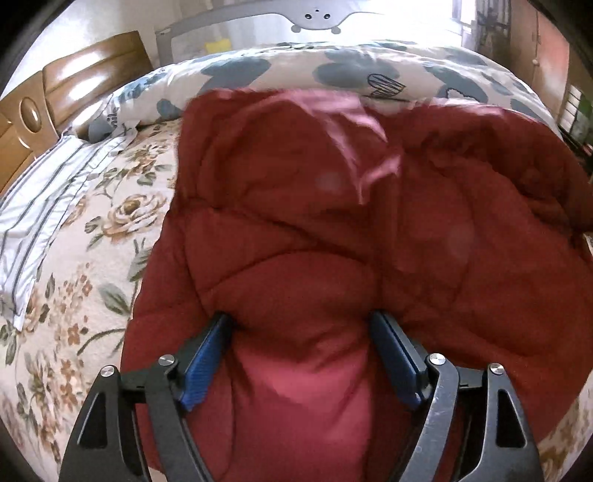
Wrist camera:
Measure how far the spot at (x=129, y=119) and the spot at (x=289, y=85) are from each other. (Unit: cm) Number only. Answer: 60
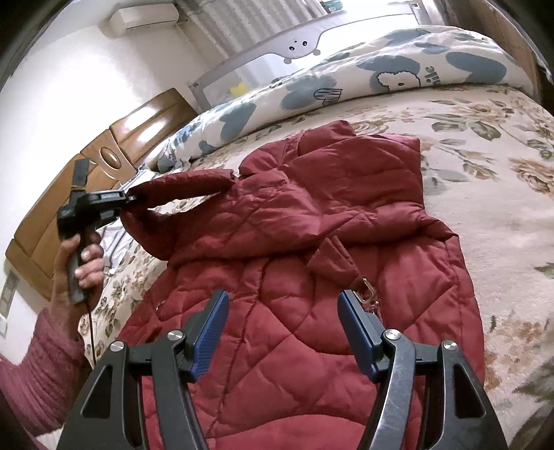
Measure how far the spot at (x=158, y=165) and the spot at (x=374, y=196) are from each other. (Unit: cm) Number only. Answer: 122
